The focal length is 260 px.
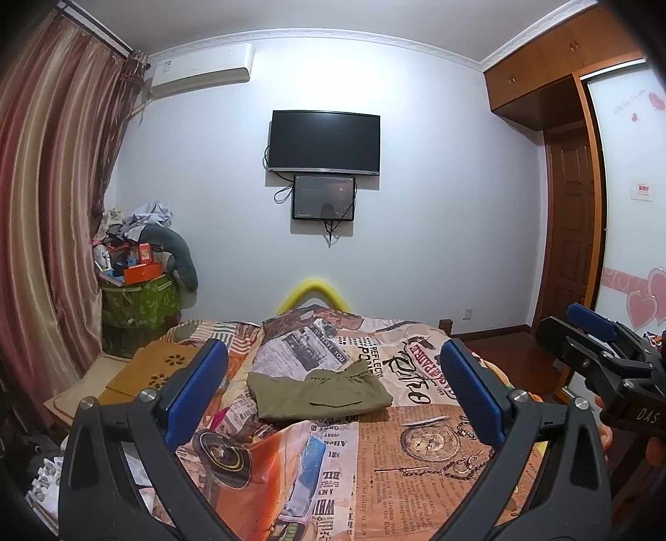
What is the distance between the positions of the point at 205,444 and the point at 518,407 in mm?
486

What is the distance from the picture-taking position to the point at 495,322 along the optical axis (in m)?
2.037

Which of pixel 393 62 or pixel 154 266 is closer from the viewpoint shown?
pixel 154 266

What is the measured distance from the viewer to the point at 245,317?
1.753 metres

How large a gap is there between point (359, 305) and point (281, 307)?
1.842 ft

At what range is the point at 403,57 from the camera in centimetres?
149.0

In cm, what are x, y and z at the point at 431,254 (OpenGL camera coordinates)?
(72.8, 10.7, -182.0)

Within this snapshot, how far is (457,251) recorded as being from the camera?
6.046 feet

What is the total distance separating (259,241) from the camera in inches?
65.80

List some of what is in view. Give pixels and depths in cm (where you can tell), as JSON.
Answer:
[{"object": "TV", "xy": [324, 141], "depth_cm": 152.2}, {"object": "wooden door", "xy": [570, 233]}, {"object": "newspaper-print cover", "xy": [416, 449], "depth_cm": 40.0}, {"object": "olive green pants", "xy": [320, 393], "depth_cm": 55.8}]

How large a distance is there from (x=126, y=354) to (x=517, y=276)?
330.2 cm

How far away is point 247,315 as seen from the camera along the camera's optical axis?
175.1 cm

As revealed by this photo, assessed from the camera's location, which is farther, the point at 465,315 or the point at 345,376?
the point at 465,315

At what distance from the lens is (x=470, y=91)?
5.223 ft

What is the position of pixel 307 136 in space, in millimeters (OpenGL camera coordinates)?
(-176, 862, -1504)

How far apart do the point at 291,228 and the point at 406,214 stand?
0.814m

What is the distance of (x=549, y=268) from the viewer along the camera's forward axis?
5.846 feet

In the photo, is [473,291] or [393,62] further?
[473,291]
